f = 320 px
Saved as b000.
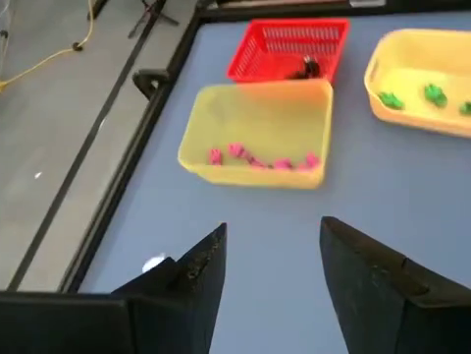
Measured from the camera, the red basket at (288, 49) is 19.8 inches away.
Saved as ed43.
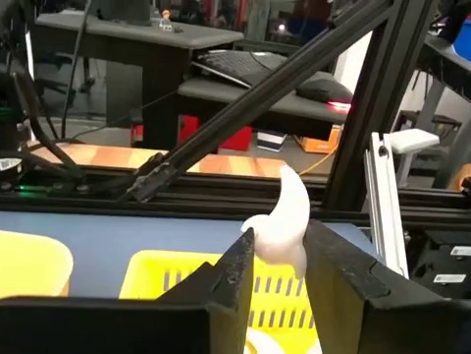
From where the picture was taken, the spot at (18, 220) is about 11.0 inches away.
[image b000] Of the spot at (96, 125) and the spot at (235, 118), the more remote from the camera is the spot at (96, 125).
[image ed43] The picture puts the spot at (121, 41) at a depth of 22.8 inches.
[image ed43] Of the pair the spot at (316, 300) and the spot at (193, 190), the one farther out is the spot at (193, 190).
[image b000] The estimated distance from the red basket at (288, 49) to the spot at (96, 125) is 68.9 inches.
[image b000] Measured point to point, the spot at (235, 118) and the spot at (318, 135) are 5.2 inches apart.
